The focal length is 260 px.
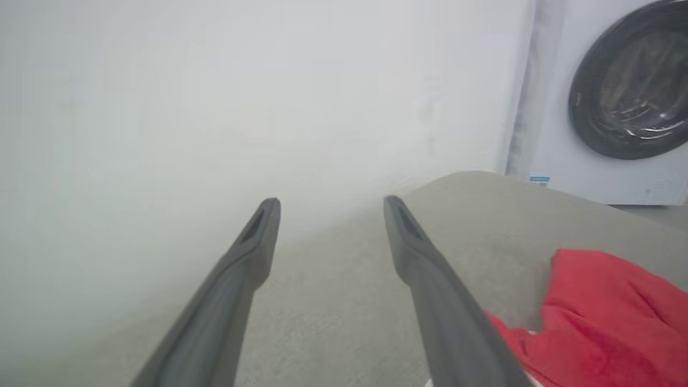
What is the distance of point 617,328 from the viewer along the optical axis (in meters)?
0.191

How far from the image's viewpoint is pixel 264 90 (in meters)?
0.471

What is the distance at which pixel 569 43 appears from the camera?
78.3 centimetres

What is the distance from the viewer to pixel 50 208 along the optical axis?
35.1cm

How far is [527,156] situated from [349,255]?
0.961m

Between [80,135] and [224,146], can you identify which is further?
[224,146]

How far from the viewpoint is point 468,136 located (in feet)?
2.882

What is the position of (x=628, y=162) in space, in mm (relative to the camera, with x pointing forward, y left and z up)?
(906, -1049, 86)

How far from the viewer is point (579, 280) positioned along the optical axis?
23.8 cm

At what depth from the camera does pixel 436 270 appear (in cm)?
7.3

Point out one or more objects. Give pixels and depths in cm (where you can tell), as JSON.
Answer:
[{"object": "washer", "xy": [629, 97], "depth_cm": 79.8}, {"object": "small sticker", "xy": [539, 179]}]

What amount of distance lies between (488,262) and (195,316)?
1.150 feet

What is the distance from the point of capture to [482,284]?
29.7 centimetres

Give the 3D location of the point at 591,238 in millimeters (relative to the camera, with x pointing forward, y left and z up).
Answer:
(352, -349, -74)

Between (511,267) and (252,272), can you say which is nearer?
(252,272)

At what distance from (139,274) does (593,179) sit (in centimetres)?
141.5

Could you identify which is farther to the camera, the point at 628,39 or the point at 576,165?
the point at 576,165

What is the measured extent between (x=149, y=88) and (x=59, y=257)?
0.289 meters
